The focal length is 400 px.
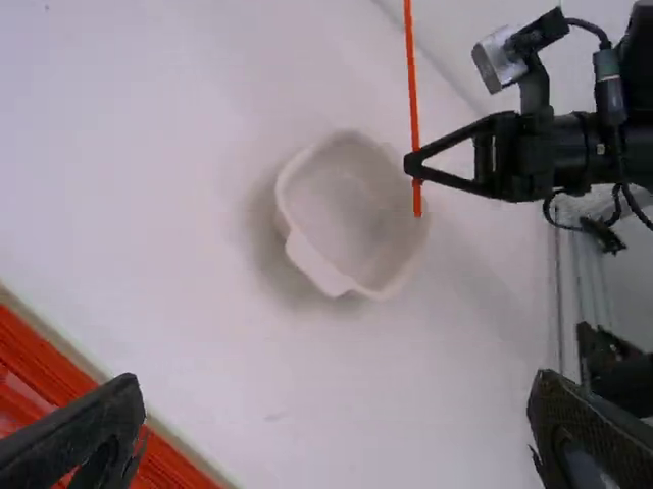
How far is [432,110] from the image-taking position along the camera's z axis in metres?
0.72

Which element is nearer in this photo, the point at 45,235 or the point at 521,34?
the point at 45,235

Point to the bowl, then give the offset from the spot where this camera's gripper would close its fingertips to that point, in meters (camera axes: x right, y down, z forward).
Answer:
[347,218], offset (0.012, -0.065, 0.318)

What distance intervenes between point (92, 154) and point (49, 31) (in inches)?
4.74

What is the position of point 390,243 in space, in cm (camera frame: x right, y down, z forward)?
(5.9, -0.5, 42.8)

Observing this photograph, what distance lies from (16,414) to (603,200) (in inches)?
40.70

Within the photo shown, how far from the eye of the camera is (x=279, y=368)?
286 millimetres

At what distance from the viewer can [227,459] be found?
0.24 meters

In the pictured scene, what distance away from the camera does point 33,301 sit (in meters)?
0.22

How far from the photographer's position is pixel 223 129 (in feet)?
1.22

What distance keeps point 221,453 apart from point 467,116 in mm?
793

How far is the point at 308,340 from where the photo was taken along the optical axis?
1.025 feet

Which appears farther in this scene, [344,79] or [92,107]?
[344,79]

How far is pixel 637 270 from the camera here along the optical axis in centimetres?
90.9

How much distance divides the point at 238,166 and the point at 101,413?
0.30m

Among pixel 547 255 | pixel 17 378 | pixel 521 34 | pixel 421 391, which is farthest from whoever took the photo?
pixel 547 255

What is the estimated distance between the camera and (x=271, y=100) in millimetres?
441

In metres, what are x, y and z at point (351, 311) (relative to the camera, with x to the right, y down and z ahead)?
(0.014, 0.056, 0.356)
